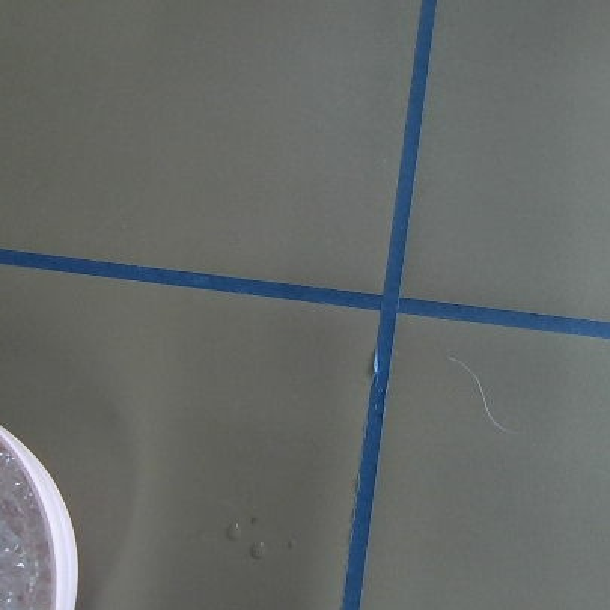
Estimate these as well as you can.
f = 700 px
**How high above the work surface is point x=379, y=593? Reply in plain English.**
Its height is 0.0 cm.

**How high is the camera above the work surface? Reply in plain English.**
The camera is at 42.5 cm.

